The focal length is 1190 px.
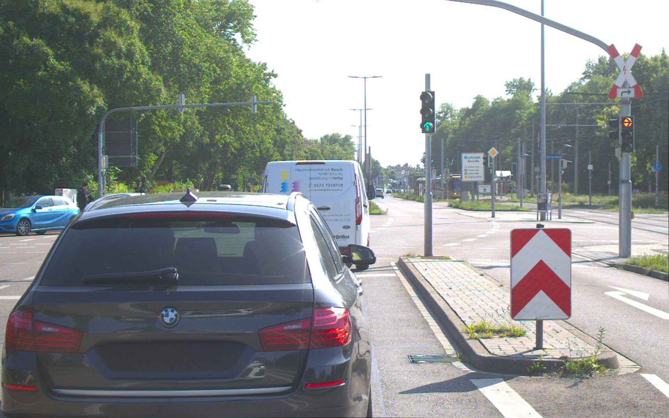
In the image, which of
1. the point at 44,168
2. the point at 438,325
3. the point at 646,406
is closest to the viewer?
the point at 646,406

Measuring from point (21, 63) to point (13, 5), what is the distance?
406cm

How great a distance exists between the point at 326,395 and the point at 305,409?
160mm

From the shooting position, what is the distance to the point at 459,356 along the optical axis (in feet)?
34.5

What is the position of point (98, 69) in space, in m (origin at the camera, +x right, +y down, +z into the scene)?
(-11.21, -6.44, 57.18)

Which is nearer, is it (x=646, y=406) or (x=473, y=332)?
(x=646, y=406)

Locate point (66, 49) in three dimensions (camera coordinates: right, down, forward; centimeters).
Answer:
(-1290, -749, 5792)

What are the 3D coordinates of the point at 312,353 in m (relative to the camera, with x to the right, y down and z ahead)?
(-0.09, 0.66, 5.33)

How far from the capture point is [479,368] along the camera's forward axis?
9.94m

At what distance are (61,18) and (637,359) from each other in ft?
166

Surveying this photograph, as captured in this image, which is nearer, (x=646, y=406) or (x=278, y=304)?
(x=278, y=304)

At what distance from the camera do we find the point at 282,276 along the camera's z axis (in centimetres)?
524

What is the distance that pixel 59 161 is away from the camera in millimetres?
60584

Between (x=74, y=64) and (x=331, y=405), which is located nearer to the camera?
(x=331, y=405)

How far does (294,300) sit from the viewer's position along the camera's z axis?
5.32m

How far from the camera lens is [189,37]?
65.5m

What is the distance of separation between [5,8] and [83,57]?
4305 millimetres

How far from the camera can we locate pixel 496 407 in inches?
320

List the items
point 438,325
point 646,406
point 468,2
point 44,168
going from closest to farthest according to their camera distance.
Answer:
1. point 646,406
2. point 438,325
3. point 468,2
4. point 44,168

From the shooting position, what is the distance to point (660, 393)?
8716mm

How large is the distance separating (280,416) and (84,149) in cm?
5793

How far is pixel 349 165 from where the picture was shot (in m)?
20.5

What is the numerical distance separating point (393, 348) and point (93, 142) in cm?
5815
